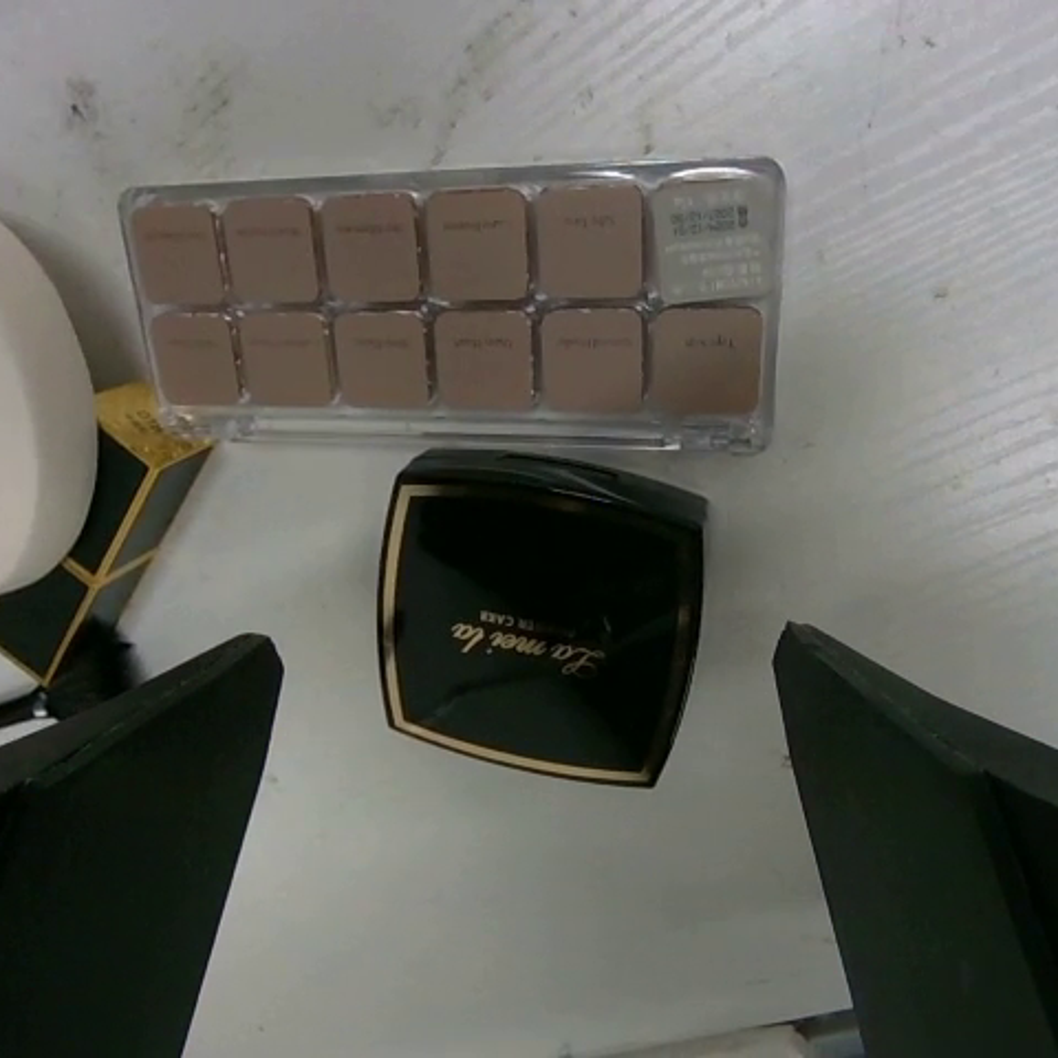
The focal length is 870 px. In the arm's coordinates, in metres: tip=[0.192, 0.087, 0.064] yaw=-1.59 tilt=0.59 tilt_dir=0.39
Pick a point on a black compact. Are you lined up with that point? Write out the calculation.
Black compact: at (538, 578)
Spot straight below the gripper: (561, 594)
Error right in the image ~ -0.004 m
Error up in the image ~ 0.003 m
Image right, in the arm's axes = (cos(yaw), sin(yaw)) = (cos(-1.59), sin(-1.59)) = (-0.019, -1.000)
Image up, in the arm's axes = (-sin(yaw), cos(yaw)) = (1.000, -0.019)
Move = error right * image right + error up * image up = -0.004 * (-0.019, -1.000) + 0.003 * (1.000, -0.019) = (0.003, 0.004) m
Goal = tip + move = (0.192, 0.087) + (0.003, 0.004) = (0.195, 0.091) m
Distance to move = sqrt(0.003**2 + 0.004**2) = 0.005 m
Lined up (within 0.02 m)? 0.005 < 0.02, so yes
